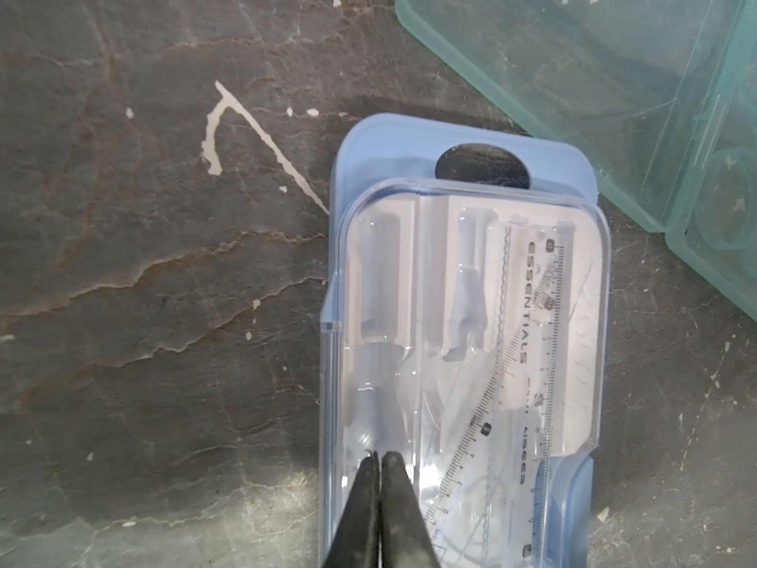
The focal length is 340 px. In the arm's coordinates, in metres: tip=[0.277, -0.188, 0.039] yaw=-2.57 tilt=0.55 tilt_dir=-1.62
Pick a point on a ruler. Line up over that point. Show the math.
Ruler: pixel (487, 512)
Spot straight below the gripper: (355, 436)
Error right in the image ≈ 0.040 m
Error up in the image ≈ -0.022 m
Image right, in the arm's axes = (cos(yaw), sin(yaw)) = (cos(-2.57), sin(-2.57)) = (-0.841, -0.541)
Image up, in the arm's axes = (-sin(yaw), cos(yaw)) = (0.541, -0.841)
Move = error right × image right + error up × image up = 0.040 × (-0.841, -0.541) + (-0.022) × (0.541, -0.841) = (-0.046, -0.003) m
New position = tip + move = (0.277, -0.188) + (-0.046, -0.003) = (0.231, -0.191) m
Distance to move = √((-0.046)² + (-0.003)²) = 0.046 m
Already lined up (within 0.02 m)? 0.046 ≥ 0.02, so no
